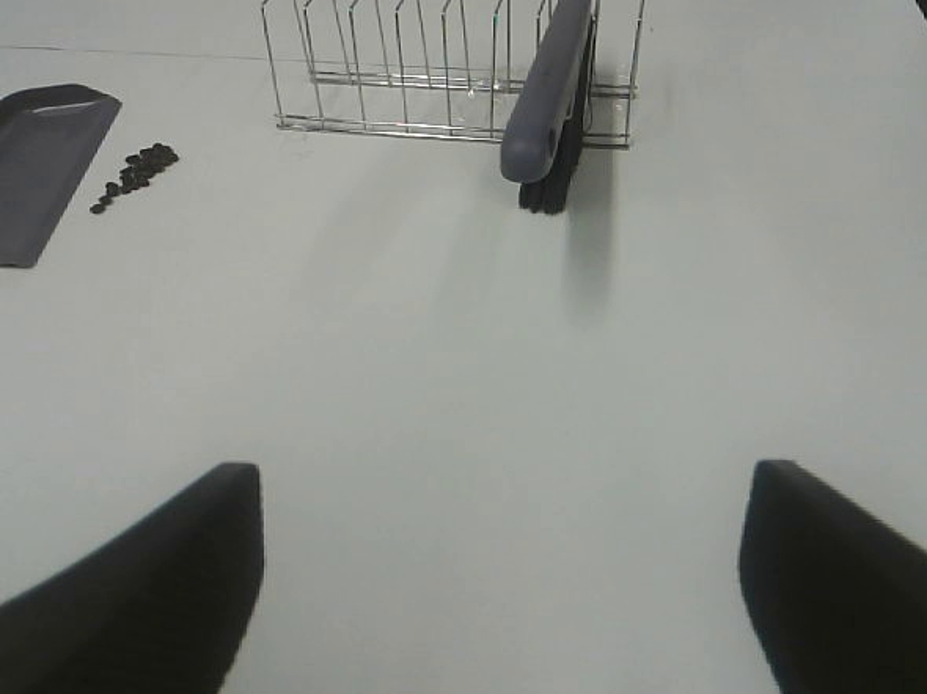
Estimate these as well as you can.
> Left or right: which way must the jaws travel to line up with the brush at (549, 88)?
The lateral correction needed for the brush at (549, 88) is to the right.
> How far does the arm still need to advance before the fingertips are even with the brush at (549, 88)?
Counting only the direction the gripper points, the brush at (549, 88) is ahead of the jaw tips by 371 mm.
